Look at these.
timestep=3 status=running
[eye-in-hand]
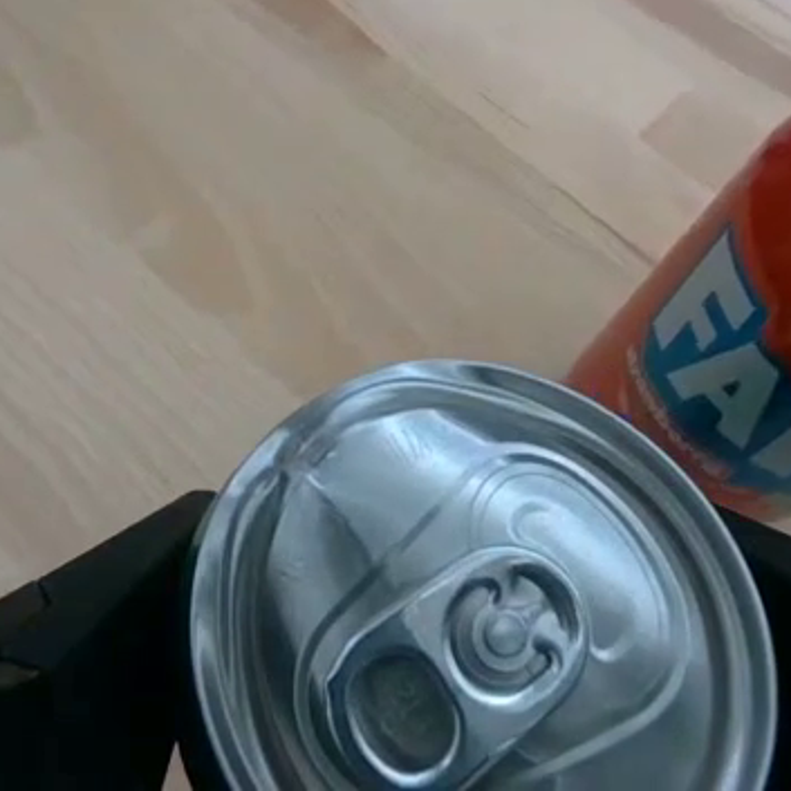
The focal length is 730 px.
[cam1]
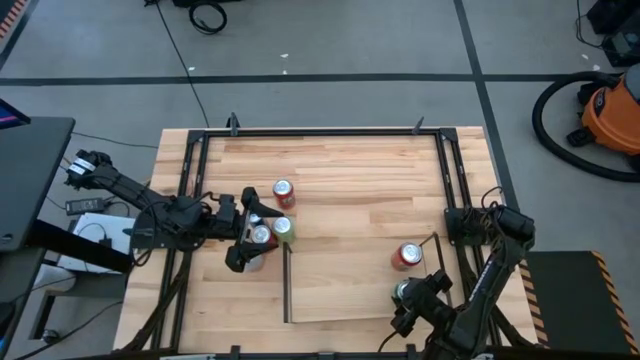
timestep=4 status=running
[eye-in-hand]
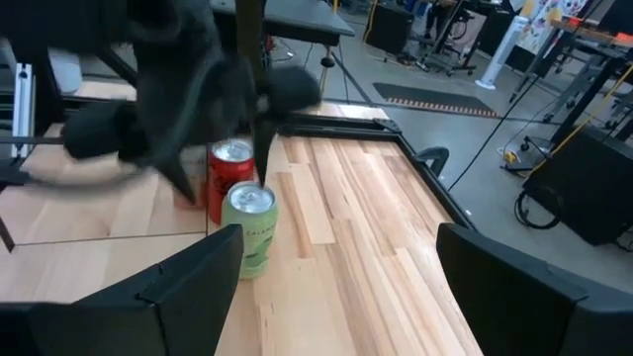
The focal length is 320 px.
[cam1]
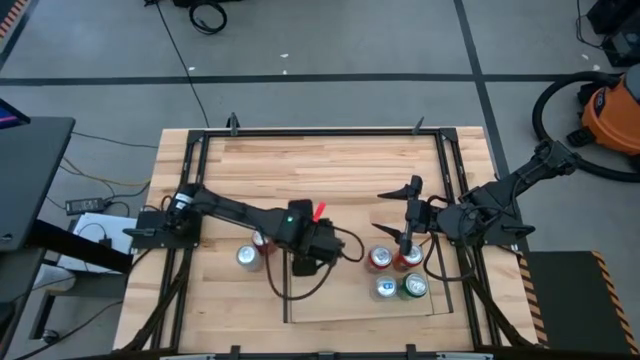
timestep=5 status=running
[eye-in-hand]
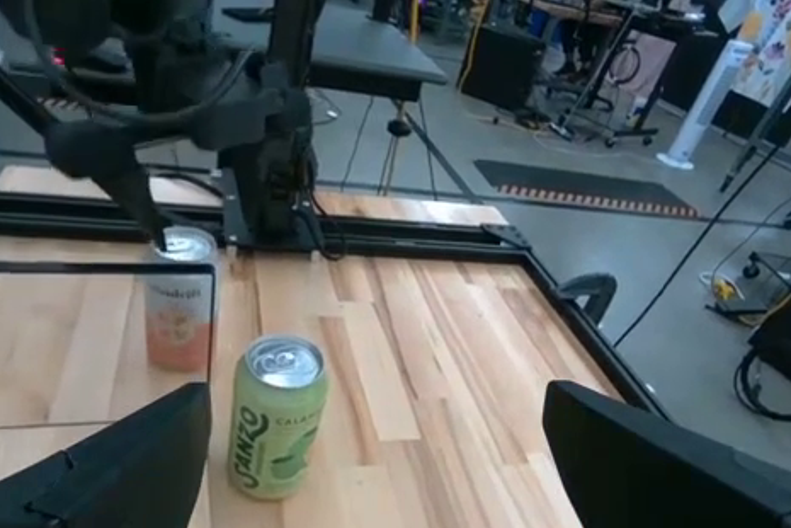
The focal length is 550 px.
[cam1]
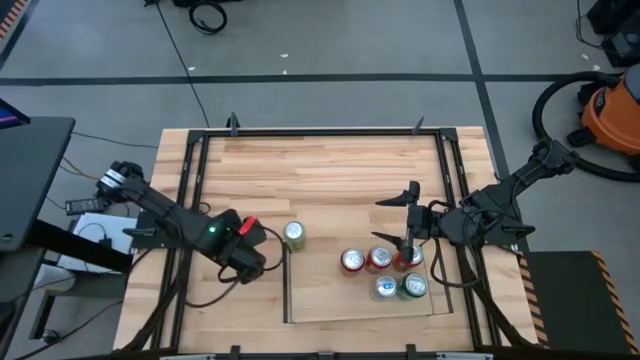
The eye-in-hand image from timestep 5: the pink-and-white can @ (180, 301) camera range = 45.6 centimeters
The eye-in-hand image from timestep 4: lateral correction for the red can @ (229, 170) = left 12.2 centimeters
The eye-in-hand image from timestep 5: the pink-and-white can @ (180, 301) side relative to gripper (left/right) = left
